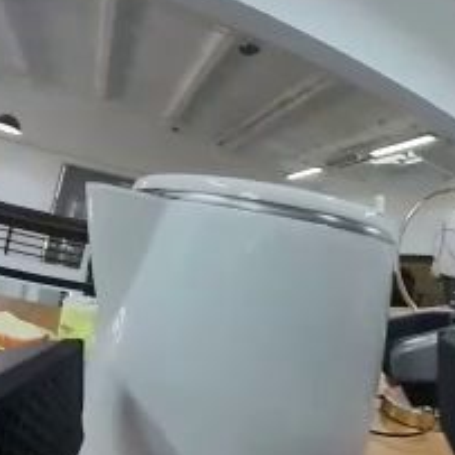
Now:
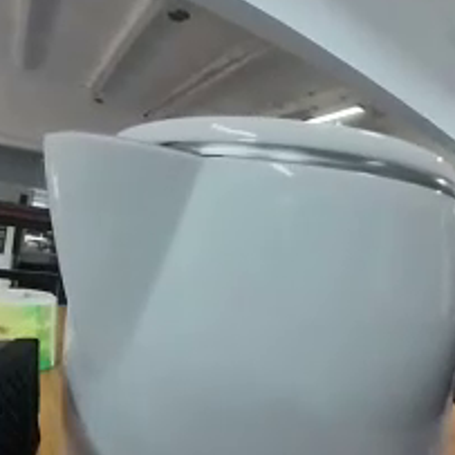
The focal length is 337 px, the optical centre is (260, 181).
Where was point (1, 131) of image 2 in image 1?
[84, 155]
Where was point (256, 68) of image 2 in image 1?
[326, 98]
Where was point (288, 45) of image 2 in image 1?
[352, 76]
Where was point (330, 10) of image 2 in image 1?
[394, 39]
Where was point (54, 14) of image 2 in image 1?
[133, 49]
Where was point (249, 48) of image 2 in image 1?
[319, 78]
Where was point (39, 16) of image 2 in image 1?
[119, 51]
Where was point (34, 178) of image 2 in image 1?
hidden
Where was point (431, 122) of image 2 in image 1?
out of view
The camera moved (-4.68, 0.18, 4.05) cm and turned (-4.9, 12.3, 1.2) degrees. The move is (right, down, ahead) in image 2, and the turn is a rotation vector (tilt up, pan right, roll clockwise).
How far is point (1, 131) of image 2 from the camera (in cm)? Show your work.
In image 1: (84, 155)
Lens distortion: too large to triangulate
Estimated depth: about 508.8 cm
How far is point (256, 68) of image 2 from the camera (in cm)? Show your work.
In image 1: (326, 98)
Lens distortion: small
Without the rotation = (326, 98) rotated by (4.9, -12.3, -1.2) degrees = (251, 68)
Shift in x = 251 - 256 = -5 px, too small to triangulate
Estimated depth: about 485.4 cm
